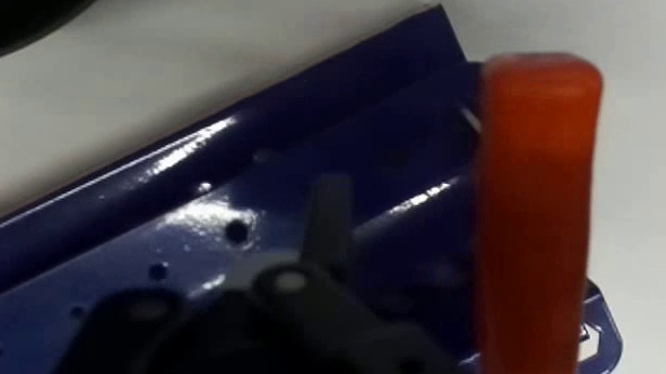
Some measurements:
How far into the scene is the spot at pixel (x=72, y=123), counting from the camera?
around 26.9 cm
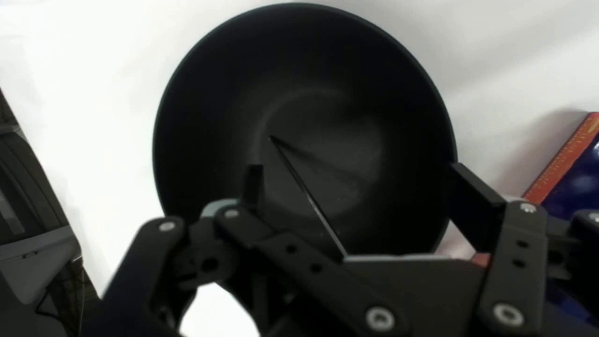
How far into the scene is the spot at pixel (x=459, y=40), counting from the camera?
around 20.1 cm
